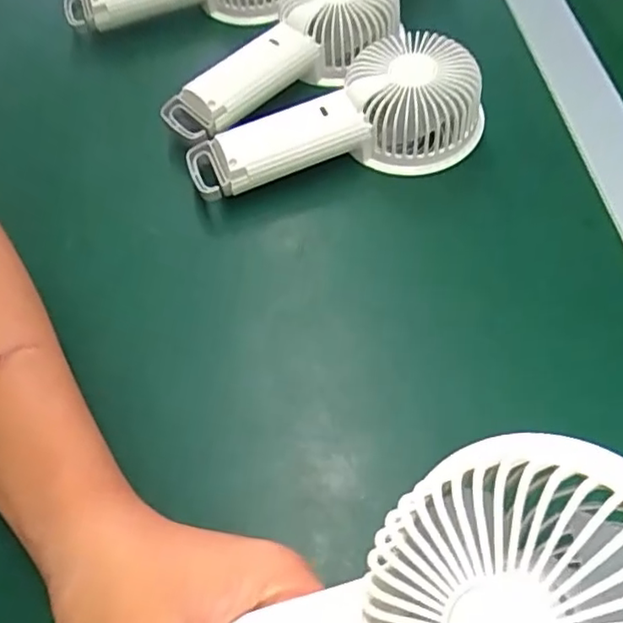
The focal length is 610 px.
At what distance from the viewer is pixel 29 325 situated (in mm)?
276

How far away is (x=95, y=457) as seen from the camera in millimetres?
249

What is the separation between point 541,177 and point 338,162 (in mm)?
128

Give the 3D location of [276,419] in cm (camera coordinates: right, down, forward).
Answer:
(-1.7, 5.3, 30.2)

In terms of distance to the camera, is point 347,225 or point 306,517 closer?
point 306,517

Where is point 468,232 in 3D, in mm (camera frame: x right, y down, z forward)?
(92, -46, 357)

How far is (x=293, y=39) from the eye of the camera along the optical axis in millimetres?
381

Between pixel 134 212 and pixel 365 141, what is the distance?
14.5 cm

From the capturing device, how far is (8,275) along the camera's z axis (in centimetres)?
28.9

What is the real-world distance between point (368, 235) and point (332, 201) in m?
0.034

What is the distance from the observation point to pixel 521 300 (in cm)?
33.2

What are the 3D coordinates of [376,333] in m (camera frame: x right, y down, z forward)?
(0.035, 0.012, 0.328)

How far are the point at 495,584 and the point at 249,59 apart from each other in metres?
0.358

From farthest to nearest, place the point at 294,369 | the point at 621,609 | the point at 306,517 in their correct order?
the point at 294,369
the point at 306,517
the point at 621,609

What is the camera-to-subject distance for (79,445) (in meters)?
0.247

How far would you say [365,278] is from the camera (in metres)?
0.341

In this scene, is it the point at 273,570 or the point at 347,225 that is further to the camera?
the point at 347,225

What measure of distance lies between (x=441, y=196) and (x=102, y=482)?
0.249 meters

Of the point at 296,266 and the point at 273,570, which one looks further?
the point at 296,266

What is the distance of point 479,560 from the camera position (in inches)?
5.74

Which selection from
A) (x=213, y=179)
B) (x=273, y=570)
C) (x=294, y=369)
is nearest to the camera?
(x=273, y=570)

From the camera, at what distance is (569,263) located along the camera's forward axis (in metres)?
0.346

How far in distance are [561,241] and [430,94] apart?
11.3 cm
